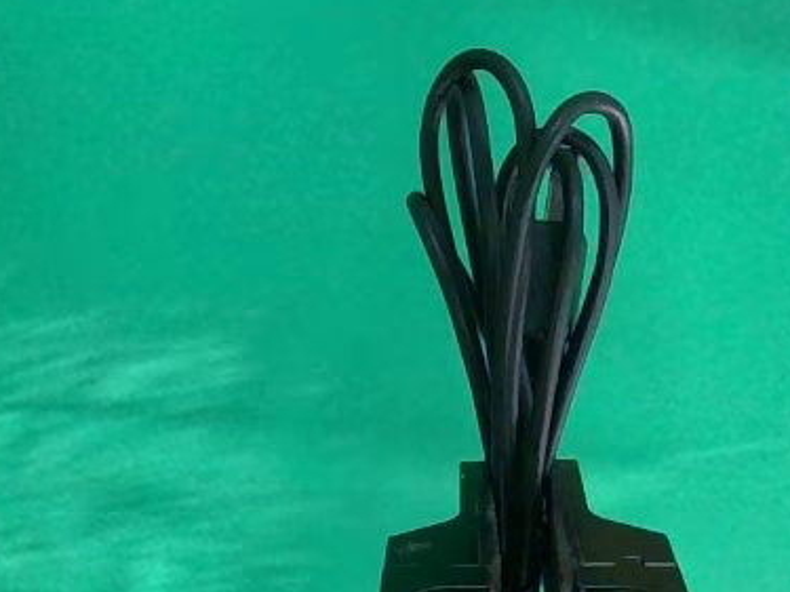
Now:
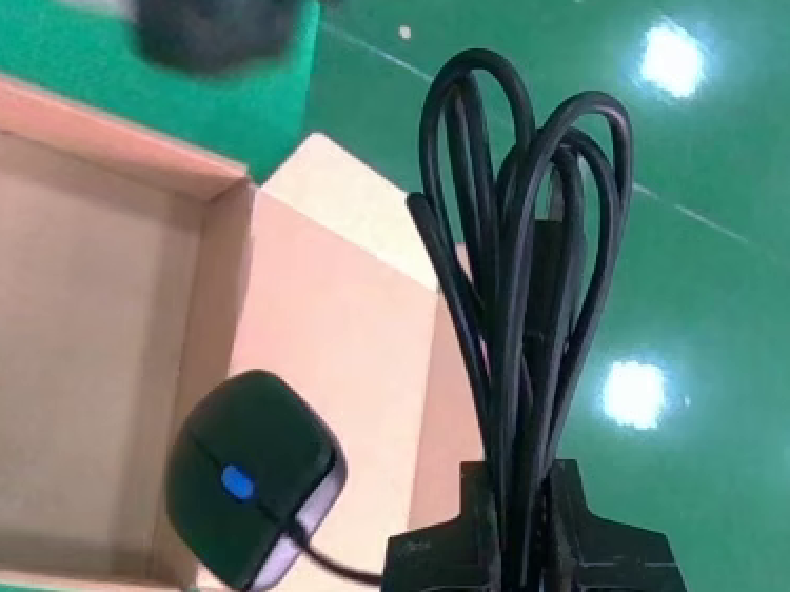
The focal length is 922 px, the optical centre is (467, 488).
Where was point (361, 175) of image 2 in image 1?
out of view
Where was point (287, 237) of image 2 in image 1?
out of view
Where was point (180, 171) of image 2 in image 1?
out of view
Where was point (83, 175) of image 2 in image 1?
out of view
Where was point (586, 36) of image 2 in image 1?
out of view
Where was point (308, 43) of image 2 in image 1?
out of view
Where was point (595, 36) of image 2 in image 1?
out of view
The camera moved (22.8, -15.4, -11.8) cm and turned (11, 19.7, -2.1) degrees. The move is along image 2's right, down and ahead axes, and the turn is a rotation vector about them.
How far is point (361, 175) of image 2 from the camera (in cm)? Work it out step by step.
Same point in image 1: out of view, so can't triangulate
Depth ≈ 56.6 cm
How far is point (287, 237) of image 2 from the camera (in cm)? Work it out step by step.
Same point in image 1: out of view, so can't triangulate
Depth ≈ 54.2 cm
